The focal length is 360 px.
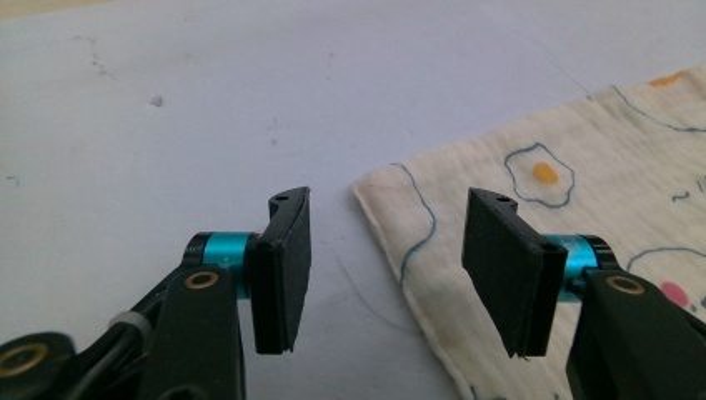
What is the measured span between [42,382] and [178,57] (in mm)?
170

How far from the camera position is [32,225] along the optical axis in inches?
4.96

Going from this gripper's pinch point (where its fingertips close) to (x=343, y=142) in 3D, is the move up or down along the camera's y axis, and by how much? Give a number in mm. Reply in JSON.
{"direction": "up", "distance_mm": 32}

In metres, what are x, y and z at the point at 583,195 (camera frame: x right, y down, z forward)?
(0.092, -0.002, 0.143)

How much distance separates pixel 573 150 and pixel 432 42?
0.09 metres

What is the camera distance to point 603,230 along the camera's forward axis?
135mm

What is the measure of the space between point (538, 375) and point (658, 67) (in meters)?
0.18

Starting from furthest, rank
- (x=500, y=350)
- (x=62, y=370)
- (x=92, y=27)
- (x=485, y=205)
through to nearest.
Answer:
(x=92, y=27), (x=500, y=350), (x=485, y=205), (x=62, y=370)

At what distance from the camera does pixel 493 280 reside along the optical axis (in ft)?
0.27

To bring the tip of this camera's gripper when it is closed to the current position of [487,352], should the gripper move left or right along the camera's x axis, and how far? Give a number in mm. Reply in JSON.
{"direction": "right", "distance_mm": 31}

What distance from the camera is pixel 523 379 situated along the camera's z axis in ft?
0.35

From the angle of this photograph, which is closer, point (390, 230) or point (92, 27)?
point (390, 230)

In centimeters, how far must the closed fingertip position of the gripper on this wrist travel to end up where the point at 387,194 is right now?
2.8

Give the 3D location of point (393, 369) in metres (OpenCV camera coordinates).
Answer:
(0.012, 0.050, 0.106)

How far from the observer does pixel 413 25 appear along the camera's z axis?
203mm

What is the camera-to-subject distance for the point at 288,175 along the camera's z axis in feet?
0.47

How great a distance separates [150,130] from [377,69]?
0.354ft

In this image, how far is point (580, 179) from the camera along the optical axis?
0.485 feet

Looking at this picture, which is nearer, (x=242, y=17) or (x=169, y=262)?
(x=169, y=262)

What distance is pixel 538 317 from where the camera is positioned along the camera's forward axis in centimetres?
6.9

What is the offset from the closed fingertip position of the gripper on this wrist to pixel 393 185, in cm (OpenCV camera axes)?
(0.6, -1.3, 2.8)

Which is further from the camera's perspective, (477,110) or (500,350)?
(477,110)

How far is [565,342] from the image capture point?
0.10 m

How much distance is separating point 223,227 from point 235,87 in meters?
0.07

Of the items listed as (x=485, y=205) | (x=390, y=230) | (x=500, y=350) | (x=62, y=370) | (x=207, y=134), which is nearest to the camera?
(x=62, y=370)

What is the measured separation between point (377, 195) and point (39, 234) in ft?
0.39

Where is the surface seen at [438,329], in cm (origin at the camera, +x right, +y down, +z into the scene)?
(2.7, 4.0, 11.3)
